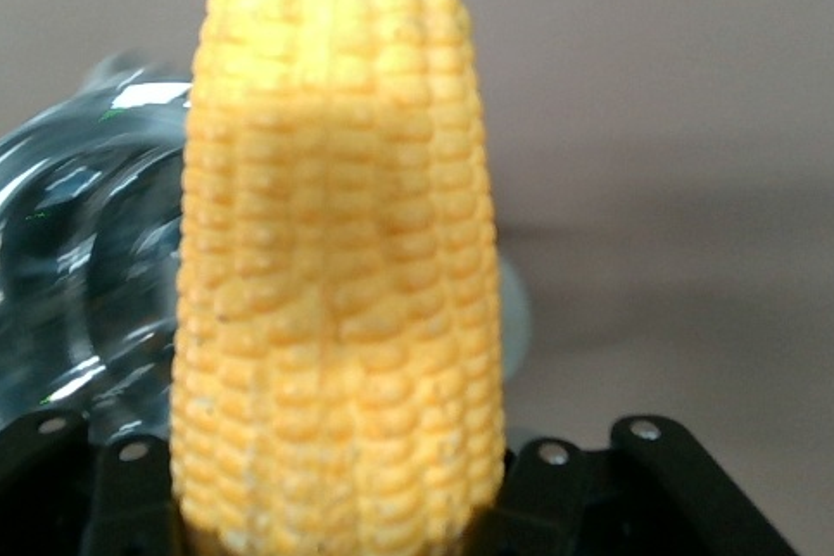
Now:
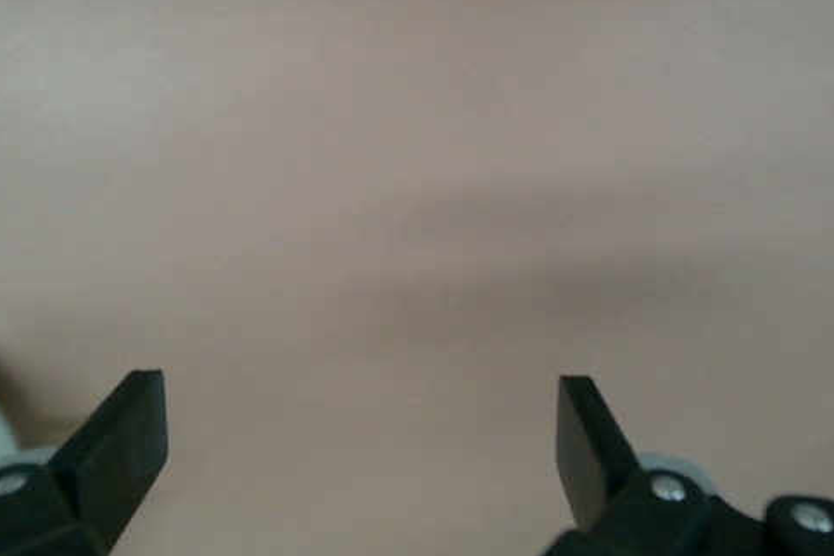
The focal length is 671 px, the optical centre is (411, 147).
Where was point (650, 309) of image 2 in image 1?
out of view
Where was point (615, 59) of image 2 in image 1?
out of view
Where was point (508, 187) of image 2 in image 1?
out of view
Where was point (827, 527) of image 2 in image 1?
on the gripper
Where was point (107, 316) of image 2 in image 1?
[565, 79]
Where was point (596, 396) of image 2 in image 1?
on the gripper
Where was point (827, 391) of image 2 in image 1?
out of view
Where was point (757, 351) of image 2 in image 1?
out of view
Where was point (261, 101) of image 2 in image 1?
out of view
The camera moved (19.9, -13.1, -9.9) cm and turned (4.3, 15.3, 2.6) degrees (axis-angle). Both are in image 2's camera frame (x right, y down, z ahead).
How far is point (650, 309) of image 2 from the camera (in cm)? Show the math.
In image 1: out of view, so can't triangulate
Depth ≈ 51.1 cm
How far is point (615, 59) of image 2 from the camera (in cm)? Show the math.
In image 1: out of view, so can't triangulate
Depth ≈ 49.8 cm
